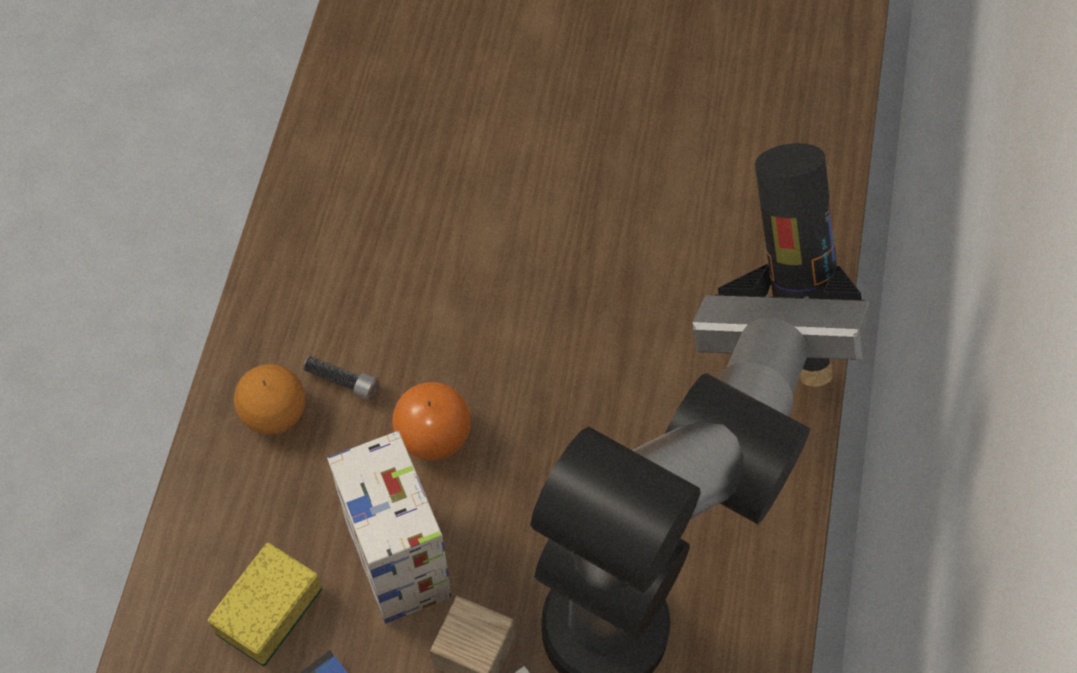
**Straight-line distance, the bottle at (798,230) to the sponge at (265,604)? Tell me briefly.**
Straight line: 56 centimeters.

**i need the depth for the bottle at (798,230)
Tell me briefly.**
Looks like 137 centimeters.

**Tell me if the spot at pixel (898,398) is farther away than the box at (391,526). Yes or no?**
yes

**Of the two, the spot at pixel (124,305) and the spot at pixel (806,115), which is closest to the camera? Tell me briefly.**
The spot at pixel (806,115) is nearer.

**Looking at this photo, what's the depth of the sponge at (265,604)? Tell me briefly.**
137 centimeters, roughly.

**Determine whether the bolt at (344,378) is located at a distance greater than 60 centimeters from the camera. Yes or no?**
yes

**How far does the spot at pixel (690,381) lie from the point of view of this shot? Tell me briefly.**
The camera is 152 centimeters from the spot at pixel (690,381).

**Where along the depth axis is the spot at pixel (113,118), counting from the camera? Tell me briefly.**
About 249 centimeters from the camera.

